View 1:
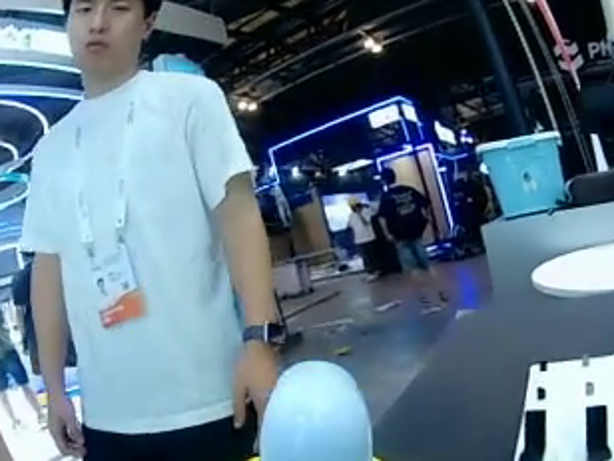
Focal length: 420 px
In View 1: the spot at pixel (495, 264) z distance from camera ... 149.6 cm
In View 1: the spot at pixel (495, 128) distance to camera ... 567.0 cm
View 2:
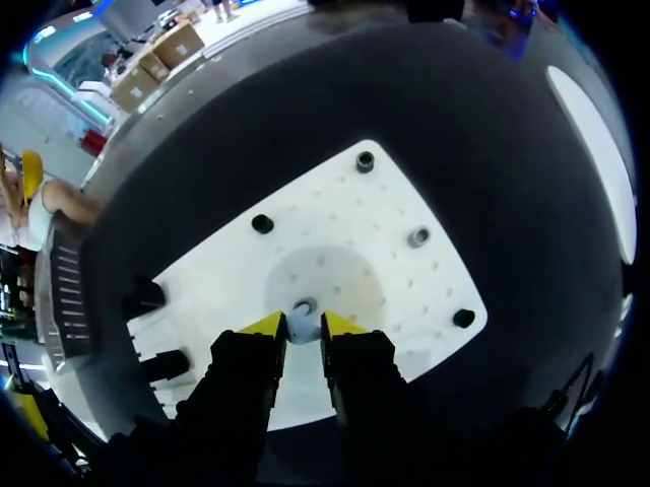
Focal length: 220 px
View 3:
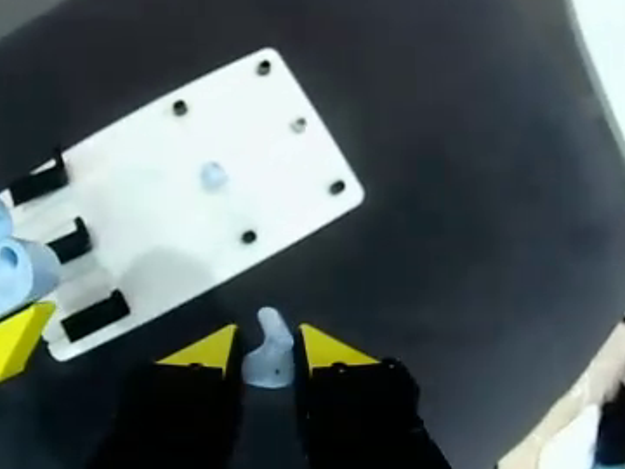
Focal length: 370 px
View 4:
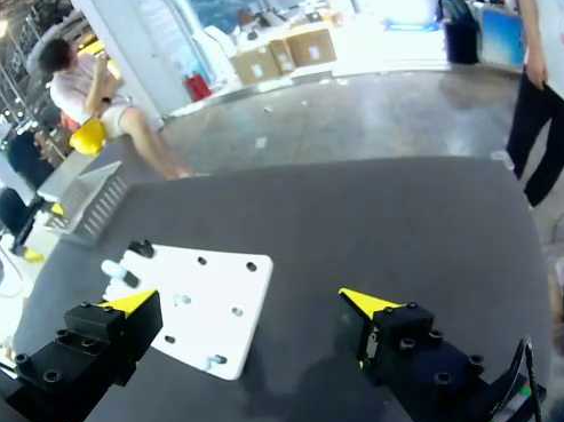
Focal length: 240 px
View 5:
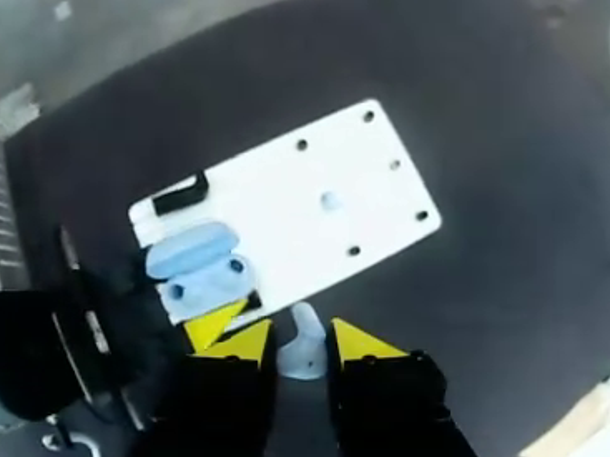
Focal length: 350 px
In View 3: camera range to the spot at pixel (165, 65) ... 28.3 cm
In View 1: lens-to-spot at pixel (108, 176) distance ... 67.3 cm
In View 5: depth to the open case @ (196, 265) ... 16.8 cm
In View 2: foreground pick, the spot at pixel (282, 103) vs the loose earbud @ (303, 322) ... the loose earbud @ (303, 322)
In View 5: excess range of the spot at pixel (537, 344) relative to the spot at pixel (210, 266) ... 17.0 cm
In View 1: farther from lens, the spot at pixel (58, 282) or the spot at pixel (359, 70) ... the spot at pixel (359, 70)
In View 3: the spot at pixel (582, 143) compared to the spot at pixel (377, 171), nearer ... the spot at pixel (377, 171)
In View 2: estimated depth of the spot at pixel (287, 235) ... 14.0 cm
